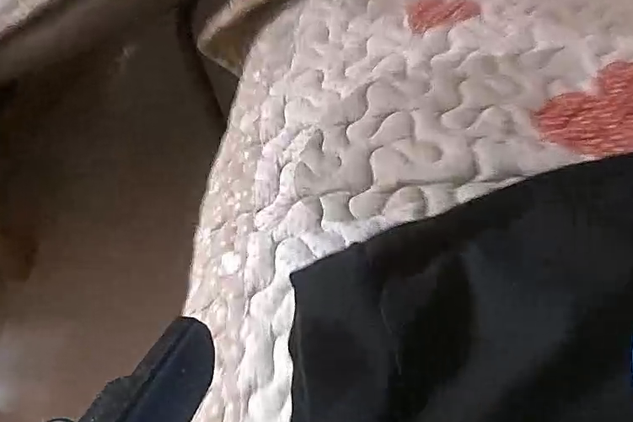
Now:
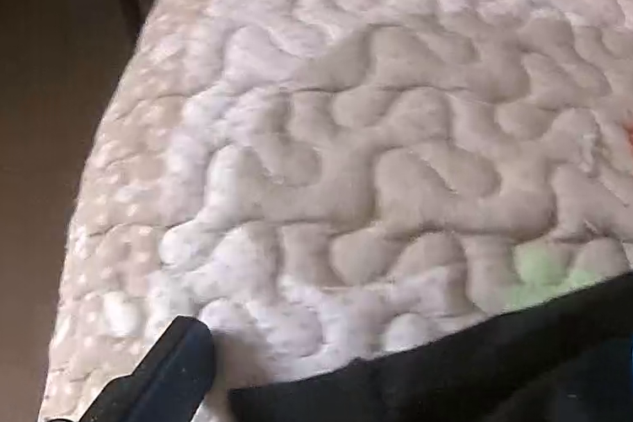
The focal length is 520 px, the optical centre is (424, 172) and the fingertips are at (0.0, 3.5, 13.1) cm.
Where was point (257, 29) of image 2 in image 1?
[299, 99]
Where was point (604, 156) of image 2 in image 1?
[513, 129]
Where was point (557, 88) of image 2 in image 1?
[482, 96]
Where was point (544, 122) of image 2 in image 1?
[472, 118]
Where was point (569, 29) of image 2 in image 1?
[493, 60]
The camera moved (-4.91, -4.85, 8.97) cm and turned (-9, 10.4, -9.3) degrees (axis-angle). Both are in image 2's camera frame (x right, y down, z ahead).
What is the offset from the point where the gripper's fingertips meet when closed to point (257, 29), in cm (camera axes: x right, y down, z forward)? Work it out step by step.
In image 1: (299, 99)
Lens distortion: too large to triangulate
Depth: about 15.3 cm
Right of the camera: about -5.2 cm
Down from the camera: about -4.5 cm
Offset = (right, down, depth) - fingertips = (-5.2, -4.5, 15.3) - (0.0, 3.5, 13.1) = (-5.2, -8.0, 2.2) cm
Would closing now pinch that exact spot? no
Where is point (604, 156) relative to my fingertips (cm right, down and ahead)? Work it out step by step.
In image 1: (513, 129)
Lens distortion: small
Without the rotation = (513, 129) rotated by (9, -10.4, 9.3) degrees = (431, 54)
Shift in x = 431 - 604 = -173 px
Pixels from centre = 431 - 424 = 7 px
Depth = (focal length * move right - pixels from centre * move ahead) / shift = (520 * (-4.91) - 7 * 8.97) / (-173) = (-2553.2 - 62.79) / (-173) = -2615.99 / (-173) = 15.1 cm
Right of the camera: about 5.5 cm
Down from the camera: about -0.5 cm
Offset = (right, down, depth) - fingertips = (5.5, -0.5, 15.1) - (0.0, 3.5, 13.1) = (5.5, -4.0, 2.0) cm
Would closing now pinch that exact spot? no
